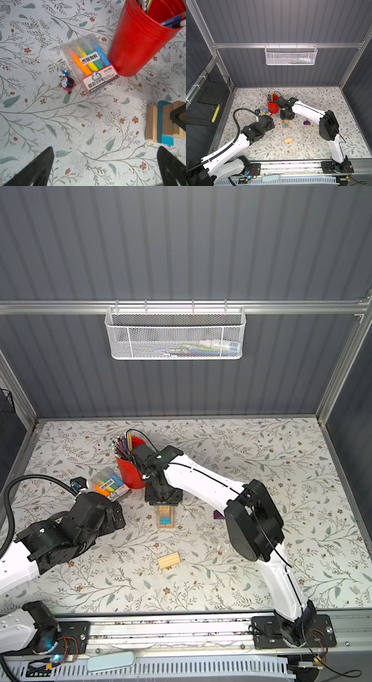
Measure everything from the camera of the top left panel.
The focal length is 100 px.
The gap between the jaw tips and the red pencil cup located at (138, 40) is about 0.175 m.
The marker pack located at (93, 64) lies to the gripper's left.
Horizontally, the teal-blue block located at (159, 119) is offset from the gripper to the right.
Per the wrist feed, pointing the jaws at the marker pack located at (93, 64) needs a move up.
